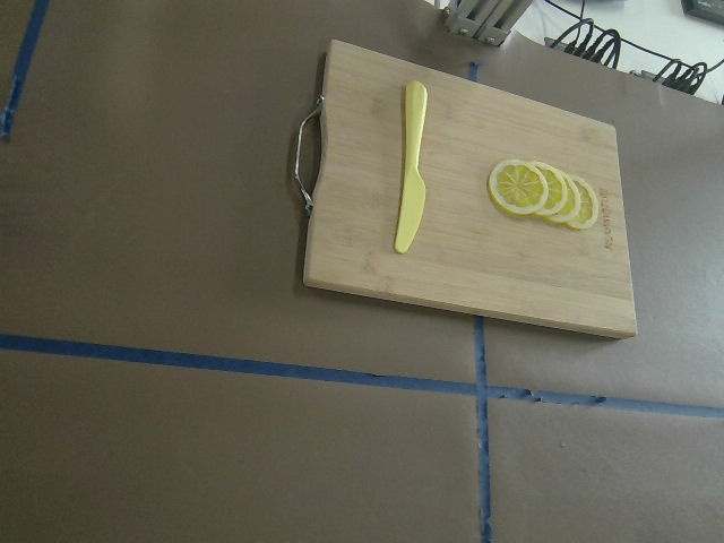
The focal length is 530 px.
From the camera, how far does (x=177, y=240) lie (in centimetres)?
41.4

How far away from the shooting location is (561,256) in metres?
0.512

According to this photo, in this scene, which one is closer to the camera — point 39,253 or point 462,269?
point 39,253

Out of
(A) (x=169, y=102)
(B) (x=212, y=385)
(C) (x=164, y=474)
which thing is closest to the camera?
(C) (x=164, y=474)

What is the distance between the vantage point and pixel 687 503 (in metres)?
0.497

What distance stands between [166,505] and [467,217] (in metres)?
0.339

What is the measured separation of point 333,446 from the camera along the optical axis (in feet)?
1.334

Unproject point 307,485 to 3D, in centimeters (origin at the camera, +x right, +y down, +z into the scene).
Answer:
(-4.1, 15.8, 39.3)

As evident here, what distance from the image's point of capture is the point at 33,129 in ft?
1.321

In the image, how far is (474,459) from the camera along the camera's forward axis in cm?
44.1

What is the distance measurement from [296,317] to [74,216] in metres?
0.184

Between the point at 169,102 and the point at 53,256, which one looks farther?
the point at 169,102

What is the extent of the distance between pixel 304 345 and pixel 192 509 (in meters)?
0.140

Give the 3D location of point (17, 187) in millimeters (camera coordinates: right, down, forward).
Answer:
(-255, -65, 387)

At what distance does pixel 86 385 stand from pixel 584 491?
417 millimetres

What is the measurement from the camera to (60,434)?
1.154ft

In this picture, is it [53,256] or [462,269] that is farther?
[462,269]

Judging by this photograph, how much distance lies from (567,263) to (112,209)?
0.408m

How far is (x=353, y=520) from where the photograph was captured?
1.300 feet

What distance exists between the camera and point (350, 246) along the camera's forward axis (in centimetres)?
44.2

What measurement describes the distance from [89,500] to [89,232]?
18.9 cm

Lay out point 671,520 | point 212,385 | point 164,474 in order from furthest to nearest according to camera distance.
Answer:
1. point 671,520
2. point 212,385
3. point 164,474

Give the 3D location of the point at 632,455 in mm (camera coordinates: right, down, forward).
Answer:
(254, 170, 492)
